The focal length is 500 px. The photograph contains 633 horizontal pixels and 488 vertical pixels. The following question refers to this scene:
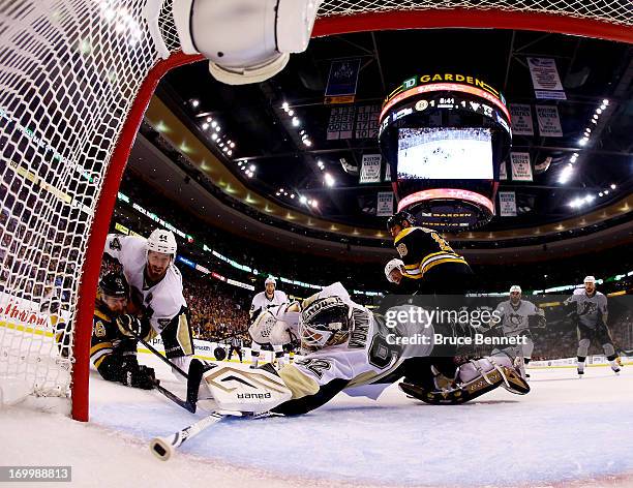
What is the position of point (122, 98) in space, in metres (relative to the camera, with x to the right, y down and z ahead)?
(-0.58, -0.43, 1.49)

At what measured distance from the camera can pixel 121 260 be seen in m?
2.97

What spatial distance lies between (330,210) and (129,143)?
1694 cm

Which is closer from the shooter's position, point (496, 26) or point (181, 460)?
point (181, 460)

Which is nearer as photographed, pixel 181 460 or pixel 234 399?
pixel 181 460

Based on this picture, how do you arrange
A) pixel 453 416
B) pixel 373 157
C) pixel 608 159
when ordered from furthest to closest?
1. pixel 608 159
2. pixel 373 157
3. pixel 453 416

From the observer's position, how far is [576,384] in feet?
14.4

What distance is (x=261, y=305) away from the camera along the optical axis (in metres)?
7.22

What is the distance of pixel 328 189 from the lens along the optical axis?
1548 cm

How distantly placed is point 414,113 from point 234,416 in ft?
21.1

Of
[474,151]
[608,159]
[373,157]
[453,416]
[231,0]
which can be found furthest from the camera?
[608,159]

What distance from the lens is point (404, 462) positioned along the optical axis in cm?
128

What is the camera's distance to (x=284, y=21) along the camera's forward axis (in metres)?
0.75

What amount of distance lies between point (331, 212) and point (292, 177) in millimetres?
3634

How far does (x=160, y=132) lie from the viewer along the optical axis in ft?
36.9

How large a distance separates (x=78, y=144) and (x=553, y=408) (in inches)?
89.2

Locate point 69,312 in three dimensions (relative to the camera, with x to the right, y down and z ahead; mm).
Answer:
(-749, 209, 1517)

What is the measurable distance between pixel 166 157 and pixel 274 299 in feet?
20.2

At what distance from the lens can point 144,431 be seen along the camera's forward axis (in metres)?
1.47

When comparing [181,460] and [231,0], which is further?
[181,460]

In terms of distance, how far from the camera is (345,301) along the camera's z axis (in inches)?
92.5

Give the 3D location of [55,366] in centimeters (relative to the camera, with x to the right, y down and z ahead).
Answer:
(-78, 37, 149)

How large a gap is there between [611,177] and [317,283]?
35.6 ft
